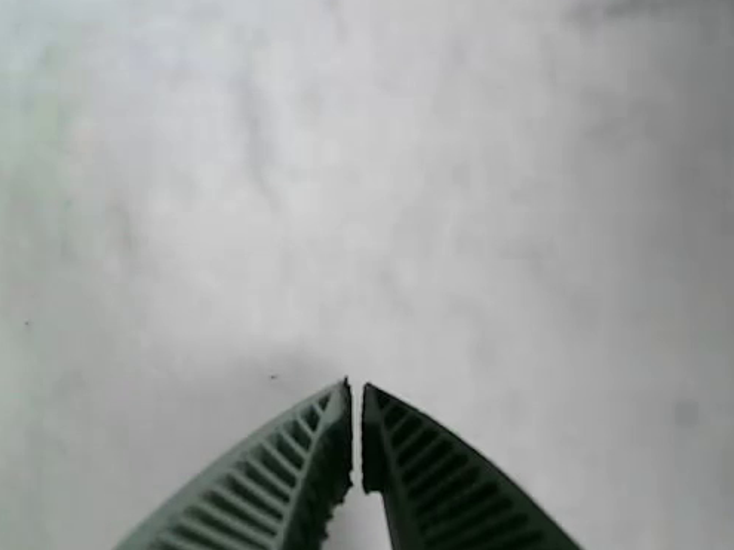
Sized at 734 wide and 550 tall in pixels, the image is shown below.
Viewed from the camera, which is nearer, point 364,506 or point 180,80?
point 364,506

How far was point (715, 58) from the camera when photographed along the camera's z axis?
14.4 centimetres

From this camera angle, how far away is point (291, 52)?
0.162 meters

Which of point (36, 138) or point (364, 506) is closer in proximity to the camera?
point (364, 506)

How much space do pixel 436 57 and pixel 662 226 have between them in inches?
2.48

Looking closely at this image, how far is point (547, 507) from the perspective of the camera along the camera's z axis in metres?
0.134

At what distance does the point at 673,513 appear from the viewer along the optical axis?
130 mm

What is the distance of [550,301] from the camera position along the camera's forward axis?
14.1 cm

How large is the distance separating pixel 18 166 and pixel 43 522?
0.085 m

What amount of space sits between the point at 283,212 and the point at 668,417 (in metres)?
0.093

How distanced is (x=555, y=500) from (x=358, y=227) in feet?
0.234

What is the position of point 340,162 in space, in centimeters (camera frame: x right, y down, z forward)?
(-0.6, -2.6, 15.5)

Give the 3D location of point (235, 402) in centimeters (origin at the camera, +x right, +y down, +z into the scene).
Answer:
(-2.9, 2.8, 14.9)

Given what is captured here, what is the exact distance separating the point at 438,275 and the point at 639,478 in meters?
0.058

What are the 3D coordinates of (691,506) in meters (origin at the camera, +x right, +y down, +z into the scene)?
(0.064, 0.045, 0.129)

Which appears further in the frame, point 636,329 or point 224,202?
point 224,202

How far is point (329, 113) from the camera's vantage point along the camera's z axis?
0.158 metres

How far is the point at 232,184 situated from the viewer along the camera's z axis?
159 mm

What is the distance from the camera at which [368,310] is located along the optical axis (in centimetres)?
14.8

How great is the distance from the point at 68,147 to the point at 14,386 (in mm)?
58

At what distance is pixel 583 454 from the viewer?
13.4 cm
